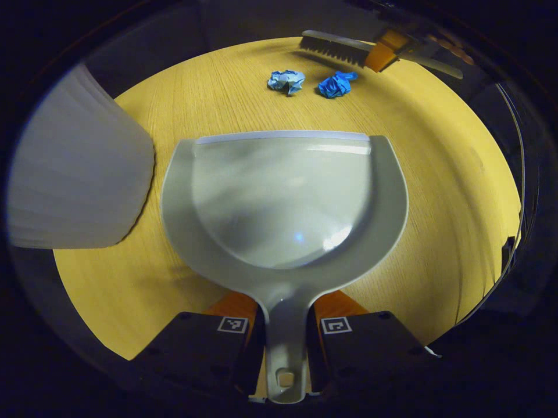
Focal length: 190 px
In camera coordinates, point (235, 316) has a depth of 82 mm.
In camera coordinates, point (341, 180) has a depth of 147 mm.
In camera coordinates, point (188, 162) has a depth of 146 mm.
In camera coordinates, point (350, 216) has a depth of 142 mm.
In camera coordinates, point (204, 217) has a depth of 145 mm.
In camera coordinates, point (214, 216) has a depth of 145 mm.
